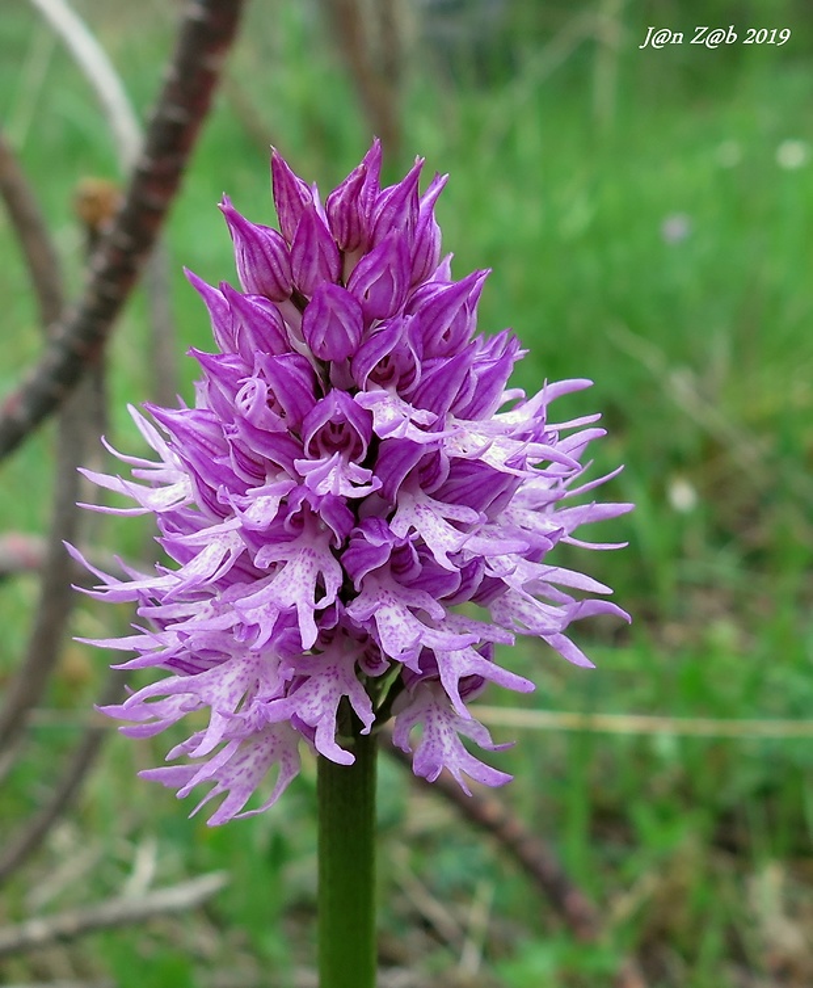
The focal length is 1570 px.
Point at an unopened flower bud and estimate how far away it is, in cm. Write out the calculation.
Position in the image: (258, 256)
Endpoints: (224, 196), (282, 299)
Size in the image = √((282 − 224)² + (299 − 196)²) = 118 px
Physical size ≈ 1.2 cm
Depth = focal length × physical size ÷ size in the image = 1570 × 1.2 ÷ 118 = 16.0 cm
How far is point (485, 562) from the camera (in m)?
0.164
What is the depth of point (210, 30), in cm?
21.4
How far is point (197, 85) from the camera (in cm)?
21.8
